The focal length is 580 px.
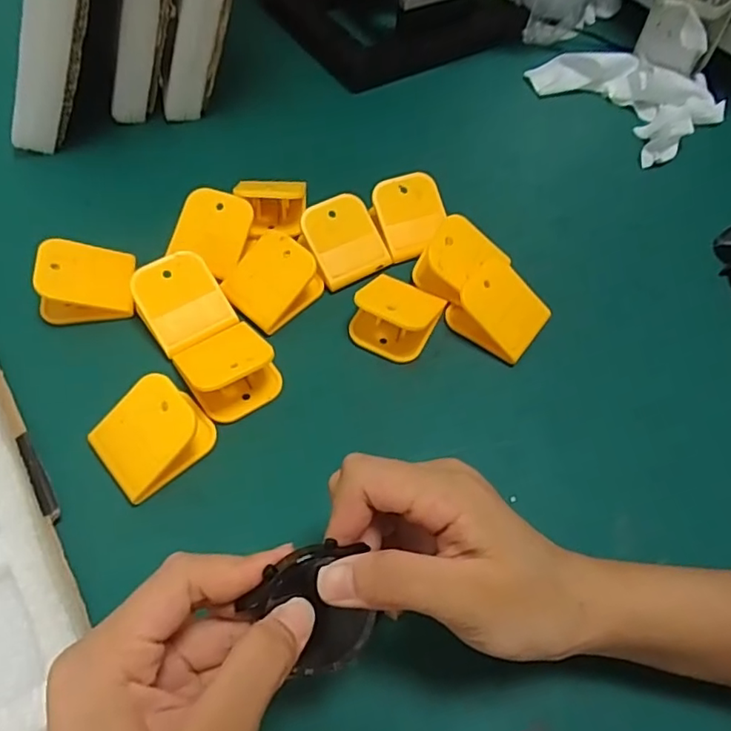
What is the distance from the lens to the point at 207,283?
35.2 centimetres

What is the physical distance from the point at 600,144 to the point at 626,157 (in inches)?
0.91

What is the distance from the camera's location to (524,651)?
20.6 cm

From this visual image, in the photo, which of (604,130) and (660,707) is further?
(604,130)

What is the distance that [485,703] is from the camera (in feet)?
0.840

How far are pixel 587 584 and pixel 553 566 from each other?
0.055 feet

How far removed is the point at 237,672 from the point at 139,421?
0.162 m

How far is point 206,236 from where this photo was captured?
0.377m

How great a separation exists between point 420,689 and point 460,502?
10.9cm

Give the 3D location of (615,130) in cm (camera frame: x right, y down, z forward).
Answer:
(20.6, -19.3, 47.7)

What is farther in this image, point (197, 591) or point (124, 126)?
point (124, 126)

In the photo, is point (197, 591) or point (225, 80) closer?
point (197, 591)

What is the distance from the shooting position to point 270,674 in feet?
0.588

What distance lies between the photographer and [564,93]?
1.651 ft

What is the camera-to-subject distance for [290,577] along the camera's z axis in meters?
0.208

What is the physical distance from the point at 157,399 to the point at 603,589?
22.7cm

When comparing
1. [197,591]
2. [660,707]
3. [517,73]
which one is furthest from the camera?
[517,73]

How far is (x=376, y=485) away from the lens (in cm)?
21.3

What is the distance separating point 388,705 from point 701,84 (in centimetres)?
53.6

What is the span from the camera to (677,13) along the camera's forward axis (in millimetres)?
459

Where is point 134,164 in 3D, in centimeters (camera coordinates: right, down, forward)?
(-18.9, -16.5, 47.3)

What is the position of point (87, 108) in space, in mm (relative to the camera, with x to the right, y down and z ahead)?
(-212, -197, 443)

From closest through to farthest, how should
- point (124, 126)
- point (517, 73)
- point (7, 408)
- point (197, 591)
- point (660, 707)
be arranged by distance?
point (197, 591) → point (660, 707) → point (7, 408) → point (124, 126) → point (517, 73)
